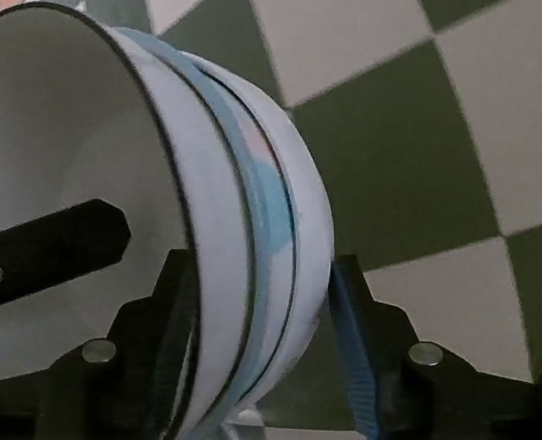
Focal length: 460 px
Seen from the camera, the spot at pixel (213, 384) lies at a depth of 9.1 centimetres.
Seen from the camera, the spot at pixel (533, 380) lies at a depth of 15.5 centimetres.
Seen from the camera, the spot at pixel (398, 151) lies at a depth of 17.8 centimetres.
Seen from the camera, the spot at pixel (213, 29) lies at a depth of 22.8 centimetres.
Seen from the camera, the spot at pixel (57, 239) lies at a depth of 11.8 centimetres.
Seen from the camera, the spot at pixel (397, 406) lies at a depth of 7.4 centimetres.
